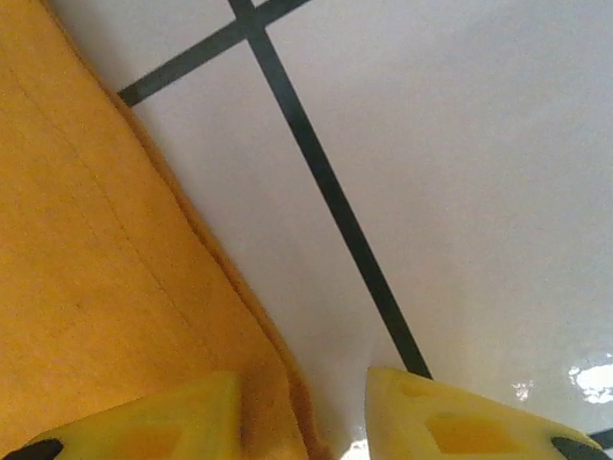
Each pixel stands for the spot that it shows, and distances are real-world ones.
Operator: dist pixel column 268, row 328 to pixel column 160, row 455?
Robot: 32 millimeters
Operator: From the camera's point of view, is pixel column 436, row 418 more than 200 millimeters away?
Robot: no
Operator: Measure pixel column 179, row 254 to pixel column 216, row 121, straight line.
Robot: 28 millimeters
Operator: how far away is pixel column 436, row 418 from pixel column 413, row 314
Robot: 23 millimeters
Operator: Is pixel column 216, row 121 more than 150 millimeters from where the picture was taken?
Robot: no
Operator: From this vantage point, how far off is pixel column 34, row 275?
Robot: 100 millimeters
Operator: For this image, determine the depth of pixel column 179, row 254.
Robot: 94 millimeters
